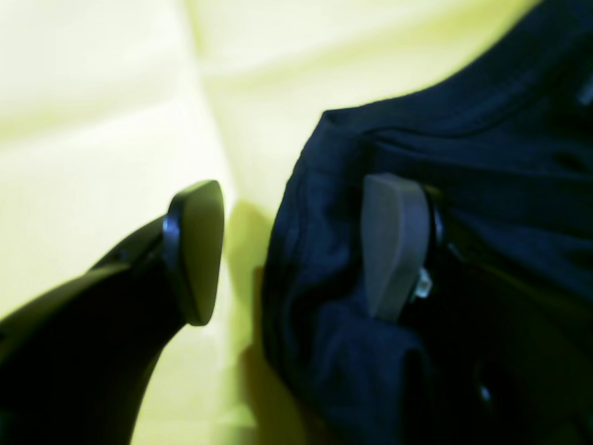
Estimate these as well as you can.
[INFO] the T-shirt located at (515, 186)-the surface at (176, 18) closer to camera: the T-shirt located at (515, 186)
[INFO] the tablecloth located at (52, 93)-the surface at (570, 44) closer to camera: the surface at (570, 44)
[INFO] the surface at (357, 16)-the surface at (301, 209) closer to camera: the surface at (301, 209)
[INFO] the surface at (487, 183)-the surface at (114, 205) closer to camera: the surface at (487, 183)
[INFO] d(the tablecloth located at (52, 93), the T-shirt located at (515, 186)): 0.187 m
